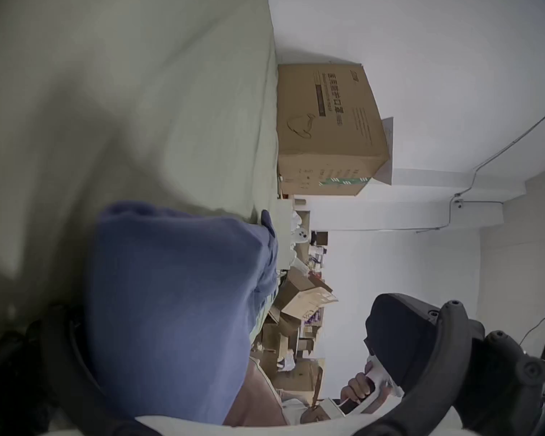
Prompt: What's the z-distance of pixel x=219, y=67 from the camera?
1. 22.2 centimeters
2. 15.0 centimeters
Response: 2

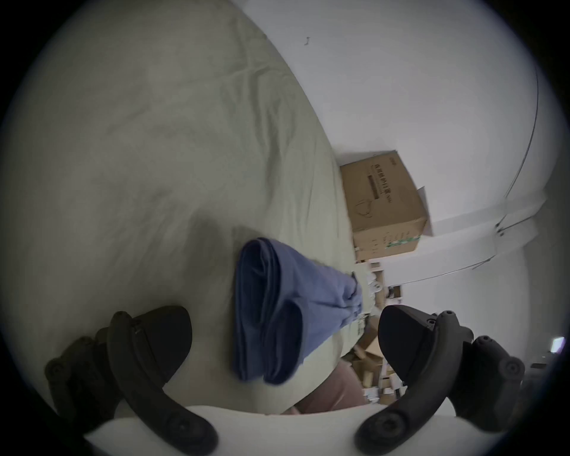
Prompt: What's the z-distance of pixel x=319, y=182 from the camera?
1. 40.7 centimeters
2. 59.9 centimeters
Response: 1

